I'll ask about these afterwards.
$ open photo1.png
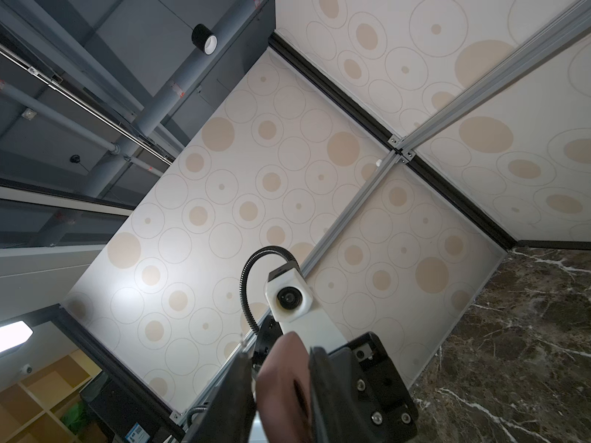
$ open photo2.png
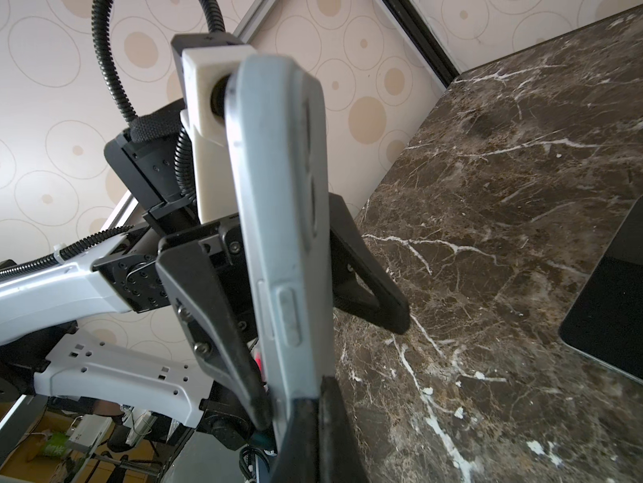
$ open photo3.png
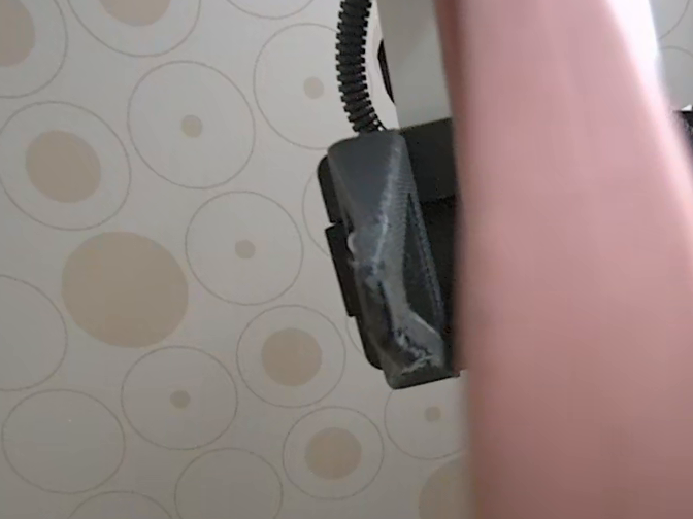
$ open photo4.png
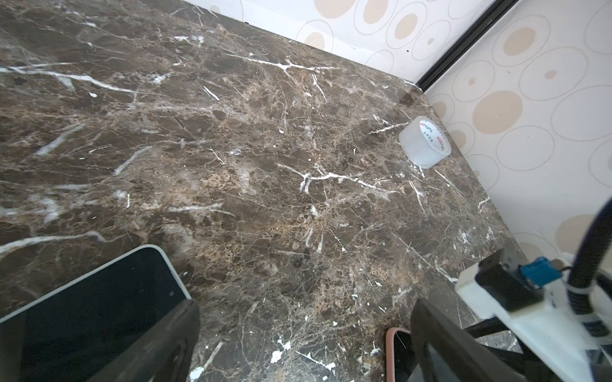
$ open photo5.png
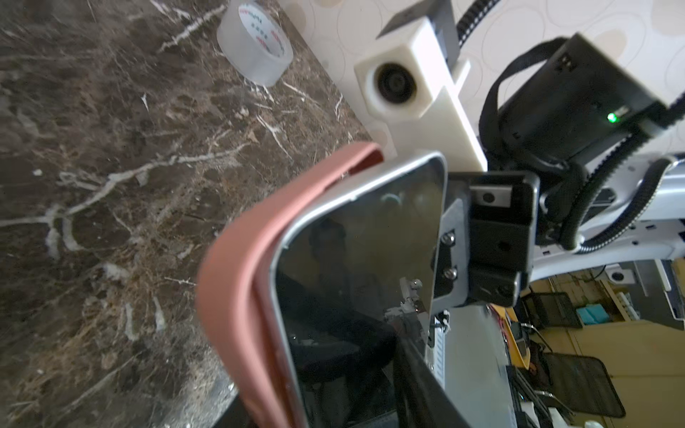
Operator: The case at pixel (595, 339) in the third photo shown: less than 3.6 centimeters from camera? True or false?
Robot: false
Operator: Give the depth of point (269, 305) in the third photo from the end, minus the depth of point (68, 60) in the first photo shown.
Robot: -98.1 centimeters
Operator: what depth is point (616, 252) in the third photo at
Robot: 5.6 centimeters
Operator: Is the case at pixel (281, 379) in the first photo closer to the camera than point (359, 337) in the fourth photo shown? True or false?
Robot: true
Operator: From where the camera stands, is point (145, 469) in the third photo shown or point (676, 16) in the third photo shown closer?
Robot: point (676, 16) in the third photo shown
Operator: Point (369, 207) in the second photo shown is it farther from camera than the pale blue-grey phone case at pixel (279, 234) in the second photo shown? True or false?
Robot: true
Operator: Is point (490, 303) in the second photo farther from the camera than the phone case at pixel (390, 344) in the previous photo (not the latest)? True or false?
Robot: true
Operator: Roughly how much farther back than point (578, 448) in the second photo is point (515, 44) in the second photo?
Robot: 33.5 centimeters
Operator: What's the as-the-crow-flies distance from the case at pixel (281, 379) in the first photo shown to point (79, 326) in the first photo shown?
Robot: 92.2 centimeters
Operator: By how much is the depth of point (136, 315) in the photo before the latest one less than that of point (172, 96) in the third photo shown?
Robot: 55.0 centimeters
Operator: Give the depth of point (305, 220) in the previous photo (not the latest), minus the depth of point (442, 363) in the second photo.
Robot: -4.1 centimeters
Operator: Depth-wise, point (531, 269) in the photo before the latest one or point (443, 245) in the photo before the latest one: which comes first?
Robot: point (531, 269) in the photo before the latest one
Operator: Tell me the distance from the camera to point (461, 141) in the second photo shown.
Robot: 49.7 centimeters
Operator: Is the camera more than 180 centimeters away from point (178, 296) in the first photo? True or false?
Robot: false
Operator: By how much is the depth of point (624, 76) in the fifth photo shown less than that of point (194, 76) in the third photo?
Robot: 57.5 centimeters
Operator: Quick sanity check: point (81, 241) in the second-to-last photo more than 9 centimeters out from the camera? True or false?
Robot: true
